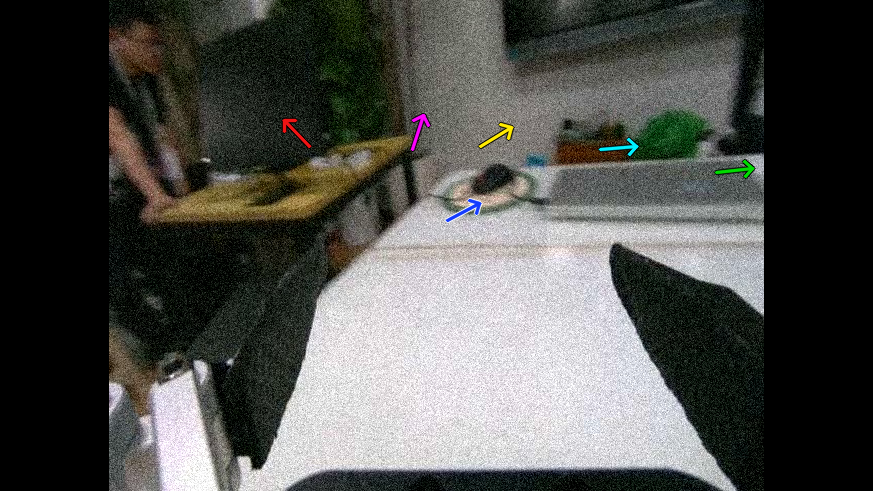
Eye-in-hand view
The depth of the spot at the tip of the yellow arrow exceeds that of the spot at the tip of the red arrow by 135.7cm.
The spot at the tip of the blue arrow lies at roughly 70.0cm from the camera.
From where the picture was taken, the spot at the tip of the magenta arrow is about 279.2cm away.
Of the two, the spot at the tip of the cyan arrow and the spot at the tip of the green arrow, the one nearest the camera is the spot at the tip of the green arrow.
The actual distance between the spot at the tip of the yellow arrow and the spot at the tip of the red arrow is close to 178.3cm.
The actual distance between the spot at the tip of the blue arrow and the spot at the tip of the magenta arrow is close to 223.6cm.
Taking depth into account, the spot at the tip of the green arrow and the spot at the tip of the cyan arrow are 154.8cm apart.
